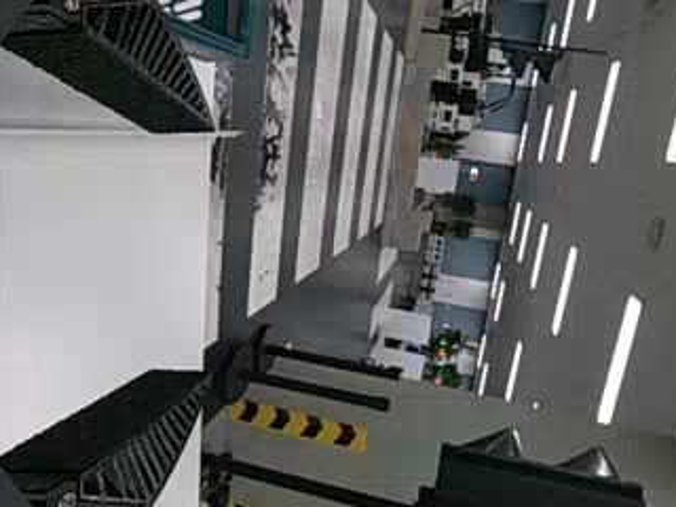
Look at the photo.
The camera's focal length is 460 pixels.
[request] Of the surface at (440, 47) and the surface at (379, 351), which is a longer way from the camera?
[reply] I'd go with the surface at (379, 351).
[request] What depth would a depth sensor at the camera report for the surface at (554, 415) in feet?
[reply] Maybe 9.4 ft.
[request] Find the depth of the surface at (360, 294). I need it in feet.
[reply] Its depth is about 19.6 ft.
[request] How far does the camera sit from the surface at (505, 482) in feet?
[reply] 5.2 ft from the camera.
[request] Estimate how far the surface at (440, 47) lies from the surface at (370, 64) in the physical scene. I need it in feet.
[reply] approx 7.8 ft
[request] Can you measure the surface at (440, 396) to the surface at (554, 415) in feet?
[reply] Just about 2.4 ft.
